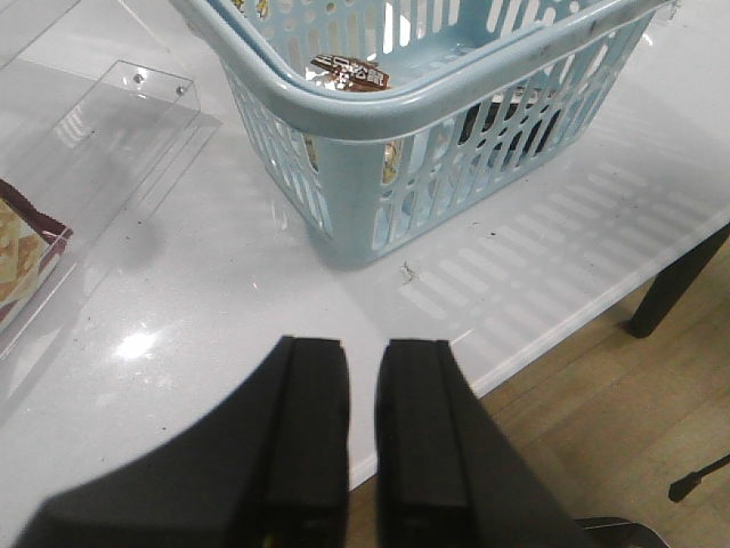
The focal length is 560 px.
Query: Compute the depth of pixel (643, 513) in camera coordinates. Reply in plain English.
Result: The depth of pixel (643, 513) is 101.7 cm.
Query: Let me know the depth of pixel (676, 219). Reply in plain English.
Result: The picture puts pixel (676, 219) at a depth of 44.6 cm.
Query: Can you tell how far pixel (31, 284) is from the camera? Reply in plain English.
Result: Measured from the camera, pixel (31, 284) is 39.1 cm away.
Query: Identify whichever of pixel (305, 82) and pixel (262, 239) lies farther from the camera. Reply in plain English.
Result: Given pixel (305, 82) and pixel (262, 239), the farther one from the lens is pixel (262, 239).
